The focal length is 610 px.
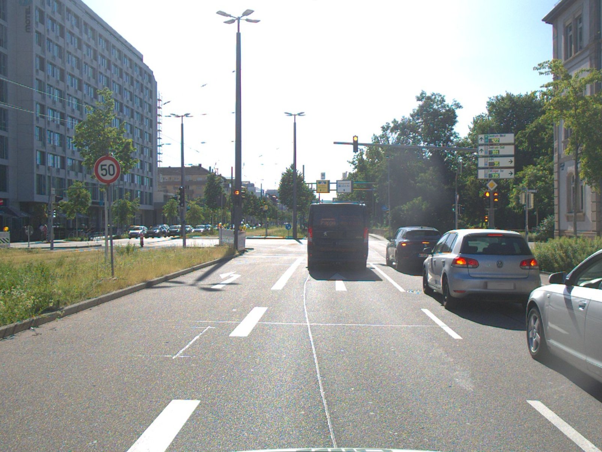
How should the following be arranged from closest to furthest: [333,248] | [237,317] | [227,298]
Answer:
[237,317], [227,298], [333,248]

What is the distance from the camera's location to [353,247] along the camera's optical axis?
2004cm

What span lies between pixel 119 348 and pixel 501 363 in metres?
4.53

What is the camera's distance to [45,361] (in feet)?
21.9

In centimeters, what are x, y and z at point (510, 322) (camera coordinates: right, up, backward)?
(340, -149, -982)

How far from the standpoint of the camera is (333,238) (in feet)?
65.7

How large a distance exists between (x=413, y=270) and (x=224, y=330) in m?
12.5

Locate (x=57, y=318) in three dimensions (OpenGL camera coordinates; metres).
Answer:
(-3.74, -1.35, -9.42)

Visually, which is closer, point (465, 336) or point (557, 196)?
point (465, 336)

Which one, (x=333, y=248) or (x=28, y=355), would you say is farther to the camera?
(x=333, y=248)

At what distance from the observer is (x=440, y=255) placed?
12679mm

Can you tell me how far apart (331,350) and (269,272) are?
38.0ft

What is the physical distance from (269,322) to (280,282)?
6.44 meters

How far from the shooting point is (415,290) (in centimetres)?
1440

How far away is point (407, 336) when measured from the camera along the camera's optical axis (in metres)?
8.45

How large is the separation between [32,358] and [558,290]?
5895mm

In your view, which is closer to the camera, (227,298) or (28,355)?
(28,355)

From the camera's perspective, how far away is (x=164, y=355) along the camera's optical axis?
7062mm

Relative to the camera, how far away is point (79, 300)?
11.1 metres

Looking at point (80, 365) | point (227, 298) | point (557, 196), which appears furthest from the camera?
point (557, 196)

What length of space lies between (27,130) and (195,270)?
63894mm

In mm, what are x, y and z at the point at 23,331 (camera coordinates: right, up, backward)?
(-3774, -1370, -8356)

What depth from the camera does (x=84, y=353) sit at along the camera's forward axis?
281 inches
